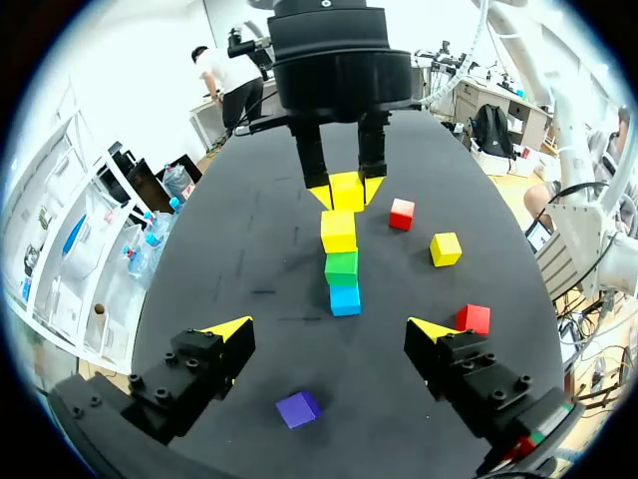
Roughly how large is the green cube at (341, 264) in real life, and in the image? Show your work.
Actual span ≈ 3.3 cm
Edge pixels: (341, 252), (341, 285)
Apparent span = 285 − 252 = 33 px
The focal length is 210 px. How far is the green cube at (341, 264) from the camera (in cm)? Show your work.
Depth = focal length × actual span / apparent span = 210 × 3.3 / 33 = 21.0 cm
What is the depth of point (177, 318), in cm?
24.5
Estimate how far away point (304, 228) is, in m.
0.310
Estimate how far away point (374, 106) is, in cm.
7.1
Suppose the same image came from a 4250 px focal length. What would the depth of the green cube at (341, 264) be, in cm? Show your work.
Depth = focal length × actual span / apparent span = 4250 × 3.3 / 33 = 425.0 cm
